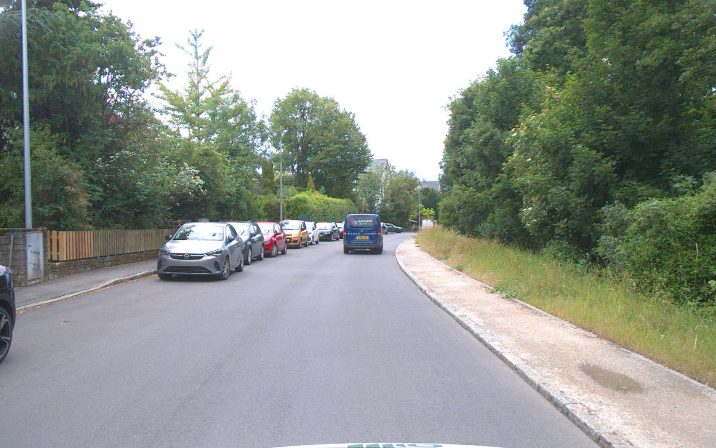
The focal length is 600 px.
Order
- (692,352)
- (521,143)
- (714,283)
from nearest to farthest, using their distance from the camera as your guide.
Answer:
1. (692,352)
2. (714,283)
3. (521,143)

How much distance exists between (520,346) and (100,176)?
1553 centimetres

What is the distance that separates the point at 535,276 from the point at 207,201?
1990 cm

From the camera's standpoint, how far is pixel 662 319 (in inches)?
303

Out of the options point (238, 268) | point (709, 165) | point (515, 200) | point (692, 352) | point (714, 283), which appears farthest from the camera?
point (515, 200)

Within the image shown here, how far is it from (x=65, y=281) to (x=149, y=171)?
8.50 metres

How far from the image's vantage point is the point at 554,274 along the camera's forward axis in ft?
37.8

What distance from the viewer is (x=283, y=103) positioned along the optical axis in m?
75.9

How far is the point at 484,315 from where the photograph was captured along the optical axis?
385 inches

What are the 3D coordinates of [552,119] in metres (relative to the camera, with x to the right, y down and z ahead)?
(5.46, -2.77, 17.38)

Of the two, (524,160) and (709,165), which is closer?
(709,165)

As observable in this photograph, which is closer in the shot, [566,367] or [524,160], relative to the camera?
[566,367]

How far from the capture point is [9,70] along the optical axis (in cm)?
1752

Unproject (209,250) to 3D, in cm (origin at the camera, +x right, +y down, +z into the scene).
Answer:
(-386, 72, 1507)

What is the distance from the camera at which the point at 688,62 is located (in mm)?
12641

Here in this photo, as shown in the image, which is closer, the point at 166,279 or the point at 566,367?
the point at 566,367

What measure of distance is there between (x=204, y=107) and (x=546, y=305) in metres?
36.0

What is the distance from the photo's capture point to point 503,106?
2404cm

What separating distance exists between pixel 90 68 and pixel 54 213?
448 centimetres

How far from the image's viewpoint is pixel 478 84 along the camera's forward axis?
23556 mm

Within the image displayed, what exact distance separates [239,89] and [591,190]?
91.2 ft

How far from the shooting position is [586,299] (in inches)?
388

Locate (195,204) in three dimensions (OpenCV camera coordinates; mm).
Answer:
(-7884, -707, 28147)
